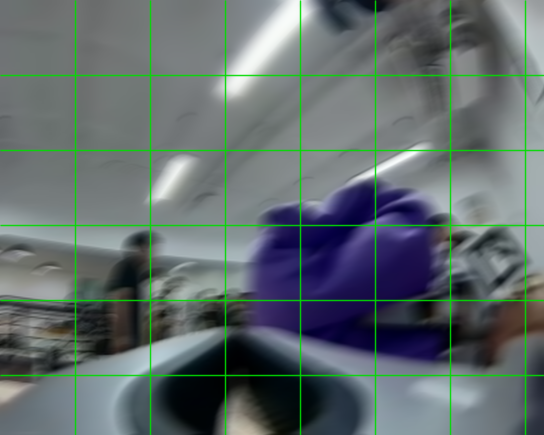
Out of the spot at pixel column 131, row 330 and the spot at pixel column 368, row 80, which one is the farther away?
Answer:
spot at pixel column 368, row 80
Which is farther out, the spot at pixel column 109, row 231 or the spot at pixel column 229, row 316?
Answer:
spot at pixel column 229, row 316
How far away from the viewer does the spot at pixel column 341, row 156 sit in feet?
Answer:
11.9
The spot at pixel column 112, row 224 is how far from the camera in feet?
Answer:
10.1
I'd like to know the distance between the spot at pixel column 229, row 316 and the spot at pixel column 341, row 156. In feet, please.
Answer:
16.6
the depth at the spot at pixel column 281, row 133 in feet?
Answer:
9.2
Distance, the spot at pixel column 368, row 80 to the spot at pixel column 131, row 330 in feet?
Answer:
12.3
